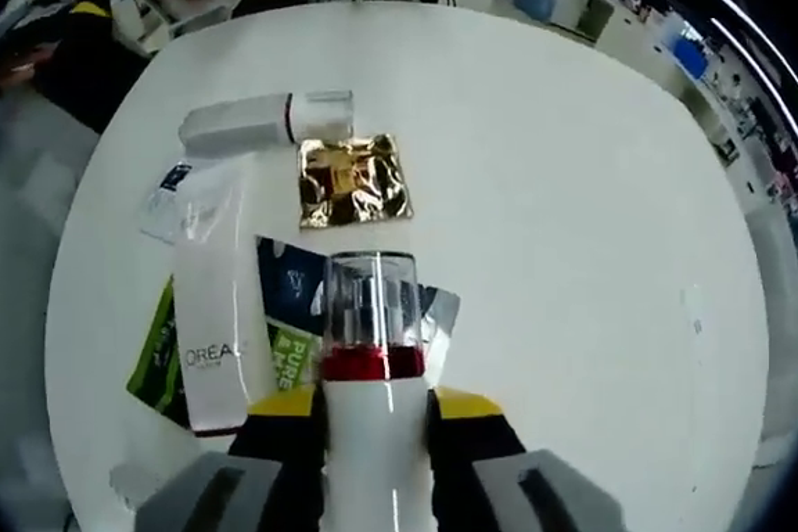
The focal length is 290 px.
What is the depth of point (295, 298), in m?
0.139
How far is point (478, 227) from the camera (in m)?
0.162
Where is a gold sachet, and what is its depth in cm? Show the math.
Location: (349, 178)
Opposite edges: (299, 185), (404, 177)
Span in pixels = √((404 - 299)² + (185 - 177)²) = 105 px
Real span ≈ 6.3 cm
Distance = focal length × real span / span in pixels = 290 × 6.3 / 105 = 17.4 cm
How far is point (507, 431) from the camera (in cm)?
6.8
